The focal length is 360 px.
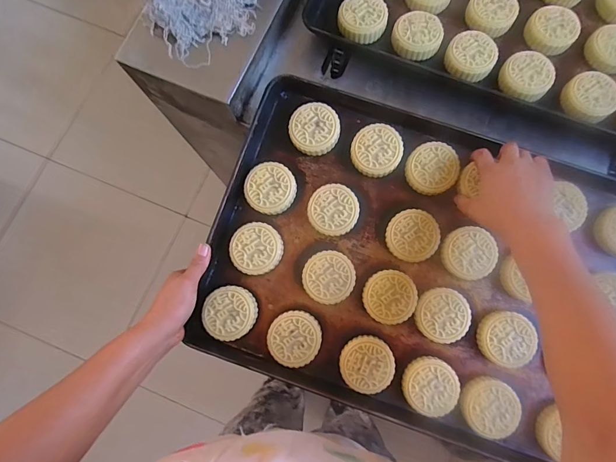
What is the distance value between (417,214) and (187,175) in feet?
5.001

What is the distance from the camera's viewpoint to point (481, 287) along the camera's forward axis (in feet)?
1.603

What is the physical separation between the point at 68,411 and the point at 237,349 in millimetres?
189

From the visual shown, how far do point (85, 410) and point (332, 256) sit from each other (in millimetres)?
310

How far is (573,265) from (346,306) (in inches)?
10.87

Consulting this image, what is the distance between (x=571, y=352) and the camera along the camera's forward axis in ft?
0.956

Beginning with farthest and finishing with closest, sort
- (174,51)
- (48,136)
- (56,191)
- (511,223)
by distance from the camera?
(48,136)
(56,191)
(174,51)
(511,223)

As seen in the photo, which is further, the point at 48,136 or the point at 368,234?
the point at 48,136

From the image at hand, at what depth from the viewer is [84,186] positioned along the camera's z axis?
5.093ft

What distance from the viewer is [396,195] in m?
0.512

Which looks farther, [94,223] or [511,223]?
[94,223]

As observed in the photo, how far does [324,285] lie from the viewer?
0.482 metres

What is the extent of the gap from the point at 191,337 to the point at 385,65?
48.7 centimetres

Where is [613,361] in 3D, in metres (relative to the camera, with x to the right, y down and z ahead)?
(0.242, 0.103, 0.266)

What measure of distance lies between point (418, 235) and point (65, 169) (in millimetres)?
1523

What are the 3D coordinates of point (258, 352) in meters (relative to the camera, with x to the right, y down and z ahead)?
(-0.066, 0.166, 0.500)

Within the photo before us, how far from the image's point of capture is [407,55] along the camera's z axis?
517 mm

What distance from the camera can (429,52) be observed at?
510 millimetres

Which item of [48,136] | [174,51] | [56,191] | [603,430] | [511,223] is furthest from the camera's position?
[48,136]

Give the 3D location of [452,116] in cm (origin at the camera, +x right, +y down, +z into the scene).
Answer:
(21.9, -17.2, 52.4)

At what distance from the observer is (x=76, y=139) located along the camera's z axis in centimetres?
151.0

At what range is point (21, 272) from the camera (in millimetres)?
1506
